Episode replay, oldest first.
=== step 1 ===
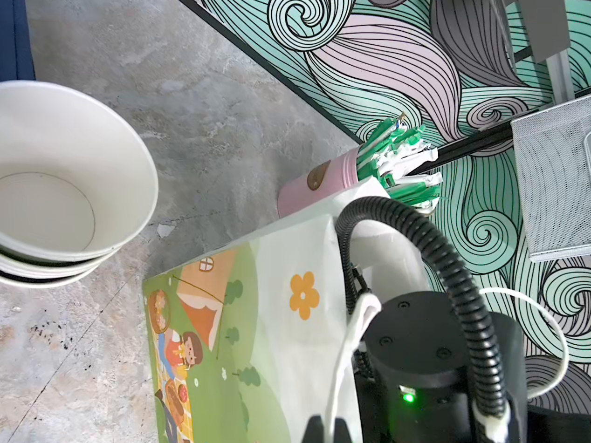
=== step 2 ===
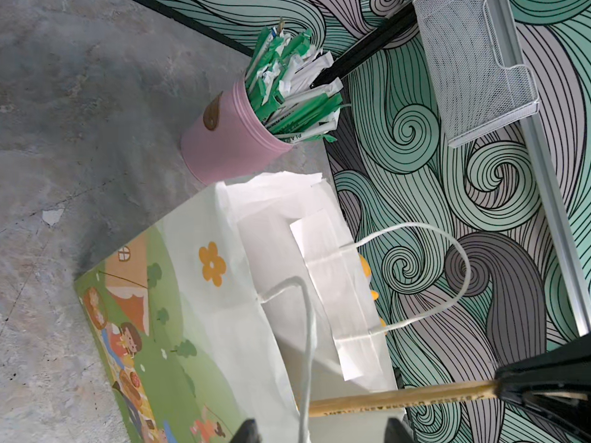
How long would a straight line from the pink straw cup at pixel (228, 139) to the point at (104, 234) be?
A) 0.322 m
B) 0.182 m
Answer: B)
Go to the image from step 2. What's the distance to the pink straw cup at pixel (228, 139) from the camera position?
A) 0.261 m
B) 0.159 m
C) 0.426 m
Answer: C)
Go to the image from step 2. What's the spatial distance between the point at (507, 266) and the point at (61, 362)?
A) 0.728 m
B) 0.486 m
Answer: A)
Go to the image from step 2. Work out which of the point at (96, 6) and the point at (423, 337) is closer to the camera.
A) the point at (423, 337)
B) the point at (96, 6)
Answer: B)
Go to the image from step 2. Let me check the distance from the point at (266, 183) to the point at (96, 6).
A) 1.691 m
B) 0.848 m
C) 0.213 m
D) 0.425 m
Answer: D)
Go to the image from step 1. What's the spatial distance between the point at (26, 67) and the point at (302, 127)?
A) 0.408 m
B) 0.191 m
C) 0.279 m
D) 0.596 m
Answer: A)
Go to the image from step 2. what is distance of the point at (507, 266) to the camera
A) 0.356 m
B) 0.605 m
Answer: B)
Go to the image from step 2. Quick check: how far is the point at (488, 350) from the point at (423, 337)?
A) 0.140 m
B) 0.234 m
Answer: A)
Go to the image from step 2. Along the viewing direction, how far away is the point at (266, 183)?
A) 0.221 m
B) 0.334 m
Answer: A)
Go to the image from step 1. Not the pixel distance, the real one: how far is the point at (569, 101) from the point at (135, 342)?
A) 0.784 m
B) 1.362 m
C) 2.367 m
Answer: A)
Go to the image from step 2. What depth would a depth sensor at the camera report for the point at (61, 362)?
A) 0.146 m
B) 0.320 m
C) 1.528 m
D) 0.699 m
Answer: B)
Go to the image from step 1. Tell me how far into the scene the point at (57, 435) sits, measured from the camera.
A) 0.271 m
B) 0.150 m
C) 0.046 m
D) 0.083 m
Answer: A)
